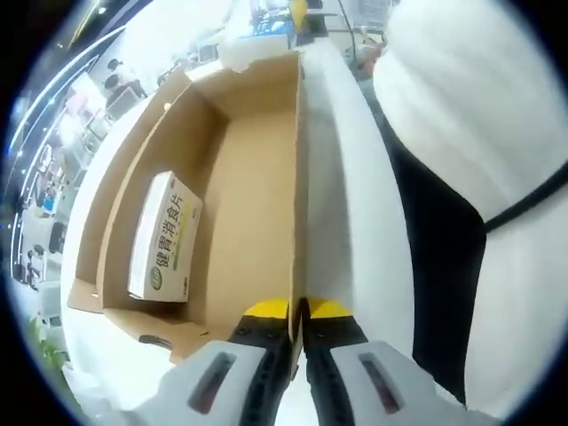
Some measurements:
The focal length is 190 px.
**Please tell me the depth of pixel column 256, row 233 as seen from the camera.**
Somewhere near 6.9 inches.

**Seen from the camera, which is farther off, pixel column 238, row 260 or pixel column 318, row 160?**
Pixel column 318, row 160, by depth.

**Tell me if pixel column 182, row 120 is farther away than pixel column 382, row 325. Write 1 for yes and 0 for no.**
1

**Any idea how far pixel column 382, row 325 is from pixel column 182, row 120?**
Roughly 11.9 inches in a straight line.

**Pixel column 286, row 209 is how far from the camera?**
Roughly 7.0 inches.

